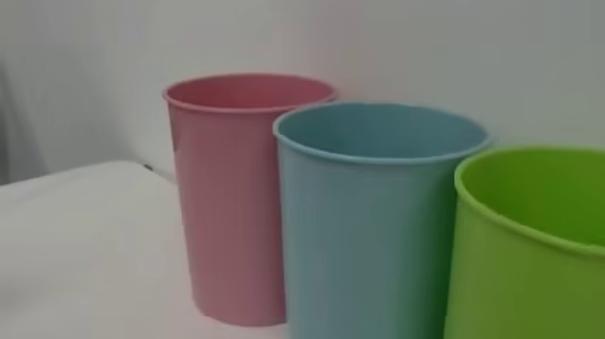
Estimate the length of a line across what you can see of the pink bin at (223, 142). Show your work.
True size ≈ 25.7 cm
Opposite edges: (200, 309), (254, 74)
Size in the image = √((254 − 200)² + (309 − 74)²) = 241 px
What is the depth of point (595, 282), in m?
0.26
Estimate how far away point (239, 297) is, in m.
0.55
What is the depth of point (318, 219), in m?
0.39
